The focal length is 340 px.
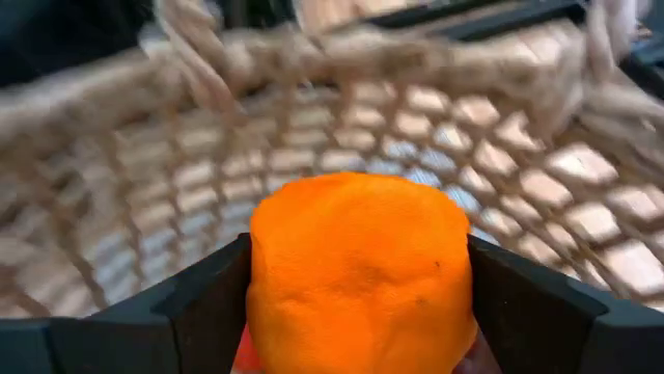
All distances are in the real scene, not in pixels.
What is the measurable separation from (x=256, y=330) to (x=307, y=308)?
1.6 centimetres

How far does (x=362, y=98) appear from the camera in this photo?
14.4cm

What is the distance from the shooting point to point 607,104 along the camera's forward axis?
9.5cm

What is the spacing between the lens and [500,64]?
10.3cm

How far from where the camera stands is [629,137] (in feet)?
0.317

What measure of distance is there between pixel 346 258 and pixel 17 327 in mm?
65

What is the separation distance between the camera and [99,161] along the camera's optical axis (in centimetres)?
13.7

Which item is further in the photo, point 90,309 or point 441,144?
point 90,309

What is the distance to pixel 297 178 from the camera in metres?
0.215

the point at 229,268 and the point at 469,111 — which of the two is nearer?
the point at 229,268

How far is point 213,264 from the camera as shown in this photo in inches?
3.15

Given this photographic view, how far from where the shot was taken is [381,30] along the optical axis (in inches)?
15.64

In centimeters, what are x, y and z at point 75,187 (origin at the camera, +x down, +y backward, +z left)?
(-0.1, -13.6, 10.4)

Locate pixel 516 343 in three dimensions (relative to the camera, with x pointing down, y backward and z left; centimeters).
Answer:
(3.6, -7.8, -4.4)

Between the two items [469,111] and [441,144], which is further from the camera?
[441,144]

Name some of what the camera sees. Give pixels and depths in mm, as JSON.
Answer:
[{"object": "orange", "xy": [357, 275], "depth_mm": 87}]

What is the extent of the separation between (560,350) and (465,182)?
0.396ft

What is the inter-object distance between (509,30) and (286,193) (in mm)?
401
